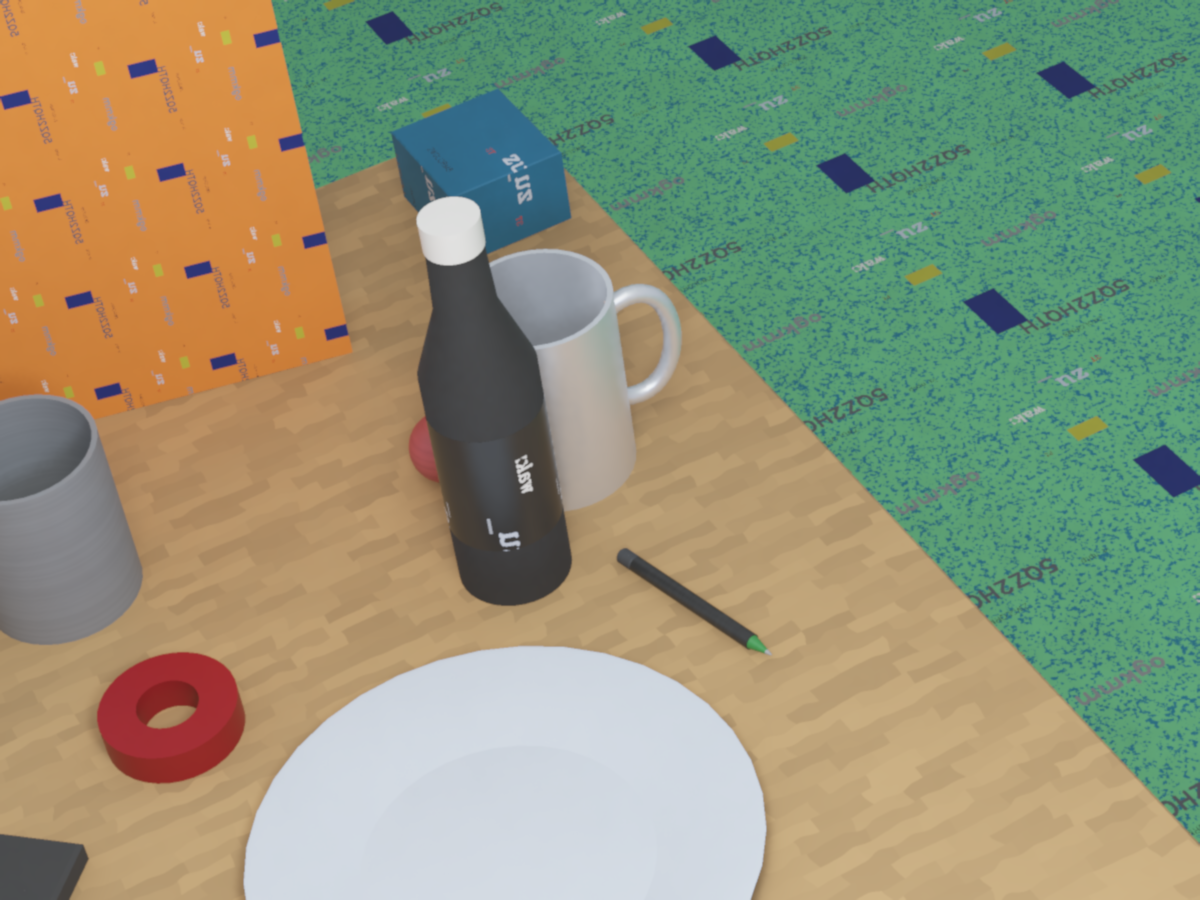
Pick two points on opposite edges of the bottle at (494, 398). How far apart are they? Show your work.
True size ≈ 5.8 cm
Opposite edges: (425, 413), (542, 389)
Apparent size = √((542 - 425)² + (413 - 389)²) = 119 px
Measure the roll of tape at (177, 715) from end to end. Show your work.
True size ≈ 7.0 cm
Opposite edges: (103, 740), (239, 695)
Apparent size = √((239 - 103)² + (740 - 695)²) = 143 px
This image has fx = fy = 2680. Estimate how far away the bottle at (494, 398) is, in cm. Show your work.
Depth = focal length · true size / apparent size = 2680 · 5.8 / 119 = 130.6 cm
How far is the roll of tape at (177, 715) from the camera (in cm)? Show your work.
Depth = focal length · true size / apparent size = 2680 · 7.0 / 143 = 131.2 cm
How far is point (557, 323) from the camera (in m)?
1.45
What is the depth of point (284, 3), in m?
3.19
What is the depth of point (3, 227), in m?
1.44
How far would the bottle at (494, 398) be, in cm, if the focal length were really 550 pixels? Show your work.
Depth = focal length · true size / apparent size = 550 · 5.8 / 119 = 26.8 cm
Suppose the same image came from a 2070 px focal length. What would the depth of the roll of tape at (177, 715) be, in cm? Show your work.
Depth = focal length · true size / apparent size = 2070 · 7.0 / 143 = 101.3 cm
